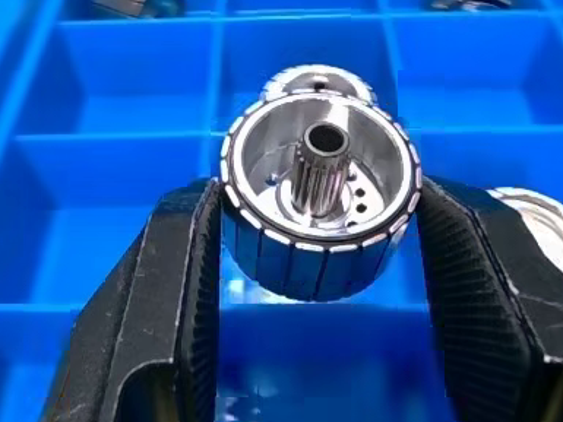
The estimated width of the metal roller at (320, 170) is 3.1 centimeters.
The metal roller at (320, 170) is at a depth of 9.0 centimeters.
